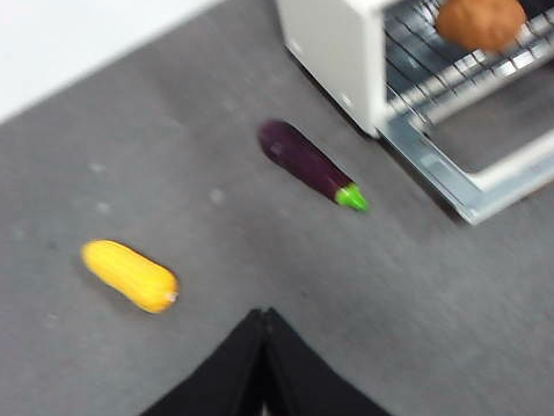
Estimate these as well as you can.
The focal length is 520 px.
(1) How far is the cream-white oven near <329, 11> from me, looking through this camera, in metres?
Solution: Around 0.513 m.
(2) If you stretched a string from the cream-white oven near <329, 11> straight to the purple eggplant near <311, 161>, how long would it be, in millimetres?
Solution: Best guess: 157 mm.
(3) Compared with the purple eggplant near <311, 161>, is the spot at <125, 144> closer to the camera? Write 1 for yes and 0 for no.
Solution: 0
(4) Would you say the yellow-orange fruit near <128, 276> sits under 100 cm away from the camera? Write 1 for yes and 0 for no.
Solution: 1
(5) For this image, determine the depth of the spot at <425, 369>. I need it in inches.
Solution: 18.7 in.
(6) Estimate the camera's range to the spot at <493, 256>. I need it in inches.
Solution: 20.5 in, roughly.
